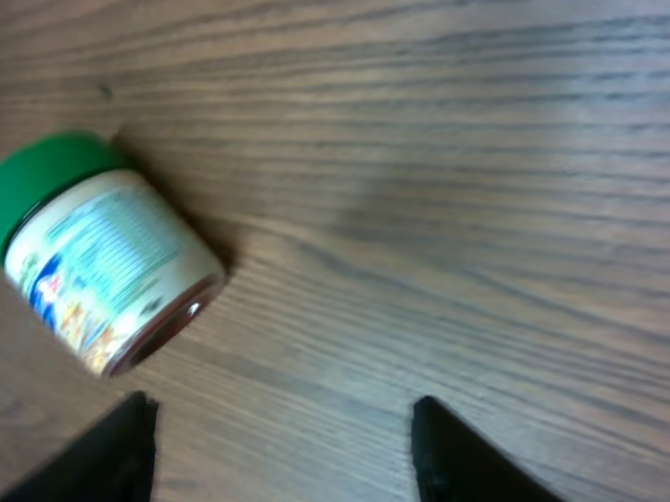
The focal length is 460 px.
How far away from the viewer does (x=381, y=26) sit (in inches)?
6.50

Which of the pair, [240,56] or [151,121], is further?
[151,121]

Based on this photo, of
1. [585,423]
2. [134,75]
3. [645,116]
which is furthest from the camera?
[134,75]

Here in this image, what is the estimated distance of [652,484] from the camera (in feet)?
0.584

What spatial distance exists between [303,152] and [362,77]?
3.7 cm

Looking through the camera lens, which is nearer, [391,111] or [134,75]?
[391,111]

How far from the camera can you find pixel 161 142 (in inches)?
8.08

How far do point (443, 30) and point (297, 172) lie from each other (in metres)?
0.074

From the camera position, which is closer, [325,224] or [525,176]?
[525,176]

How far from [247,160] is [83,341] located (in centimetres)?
9.6

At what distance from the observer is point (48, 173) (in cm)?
16.0

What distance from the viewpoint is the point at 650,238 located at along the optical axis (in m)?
0.158

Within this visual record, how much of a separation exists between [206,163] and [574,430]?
18.3cm

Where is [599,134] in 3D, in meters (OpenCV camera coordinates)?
(0.084, -0.038, 0.154)

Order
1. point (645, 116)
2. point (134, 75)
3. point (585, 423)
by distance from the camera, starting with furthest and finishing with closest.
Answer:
point (134, 75)
point (585, 423)
point (645, 116)

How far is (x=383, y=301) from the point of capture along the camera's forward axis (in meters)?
0.192

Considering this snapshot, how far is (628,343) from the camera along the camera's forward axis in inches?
6.62

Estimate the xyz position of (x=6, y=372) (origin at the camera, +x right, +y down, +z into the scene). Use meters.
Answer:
(-0.220, 0.081, 0.289)

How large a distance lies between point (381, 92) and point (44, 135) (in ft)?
0.580

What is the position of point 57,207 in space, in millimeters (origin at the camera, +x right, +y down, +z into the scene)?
(-100, -16, 157)

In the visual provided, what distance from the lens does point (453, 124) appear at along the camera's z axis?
166mm

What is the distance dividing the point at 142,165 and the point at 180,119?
0.031 meters

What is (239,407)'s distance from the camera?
0.760 feet
